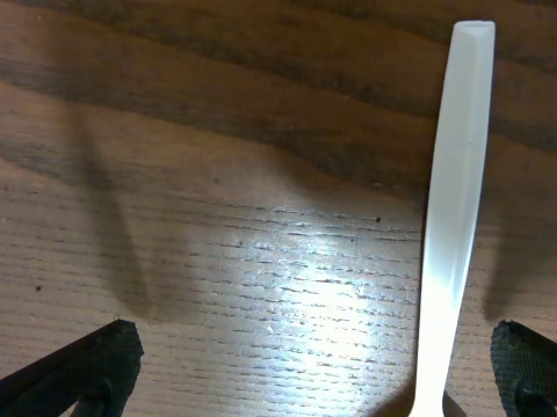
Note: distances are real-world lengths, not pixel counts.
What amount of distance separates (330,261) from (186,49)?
5.8cm

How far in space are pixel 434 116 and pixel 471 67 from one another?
12 millimetres

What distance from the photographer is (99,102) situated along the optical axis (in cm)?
8.4

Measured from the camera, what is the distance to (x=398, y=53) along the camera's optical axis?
74 millimetres

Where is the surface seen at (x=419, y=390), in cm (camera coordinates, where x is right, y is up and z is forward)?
(4.1, -5.3, 10.5)

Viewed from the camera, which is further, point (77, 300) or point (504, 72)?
point (77, 300)

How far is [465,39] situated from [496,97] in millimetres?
14

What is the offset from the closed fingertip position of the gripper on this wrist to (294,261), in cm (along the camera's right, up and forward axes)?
(-0.3, 2.1, 0.1)

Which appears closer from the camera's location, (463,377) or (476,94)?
(476,94)

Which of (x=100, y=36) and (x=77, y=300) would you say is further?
(x=77, y=300)

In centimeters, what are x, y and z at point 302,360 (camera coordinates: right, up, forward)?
(0.7, -4.4, 10.9)

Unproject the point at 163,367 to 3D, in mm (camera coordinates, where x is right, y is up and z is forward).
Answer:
(-34, -47, 115)

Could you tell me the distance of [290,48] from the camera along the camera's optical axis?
76 millimetres

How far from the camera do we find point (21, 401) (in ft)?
0.211

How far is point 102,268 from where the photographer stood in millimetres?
102

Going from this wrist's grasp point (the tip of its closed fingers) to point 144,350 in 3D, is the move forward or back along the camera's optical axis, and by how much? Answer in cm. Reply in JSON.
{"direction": "forward", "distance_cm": 1.8}

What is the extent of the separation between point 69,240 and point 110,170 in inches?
0.93

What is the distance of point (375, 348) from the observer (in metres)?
0.105

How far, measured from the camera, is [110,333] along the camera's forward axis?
89mm

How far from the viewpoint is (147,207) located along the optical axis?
0.308 feet

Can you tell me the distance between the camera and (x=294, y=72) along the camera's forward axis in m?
0.078

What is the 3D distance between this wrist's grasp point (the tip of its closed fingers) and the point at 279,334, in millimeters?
13

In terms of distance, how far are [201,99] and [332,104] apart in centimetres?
2.8

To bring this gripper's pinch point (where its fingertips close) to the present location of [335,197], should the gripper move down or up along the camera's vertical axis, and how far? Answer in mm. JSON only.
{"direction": "up", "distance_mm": 36}
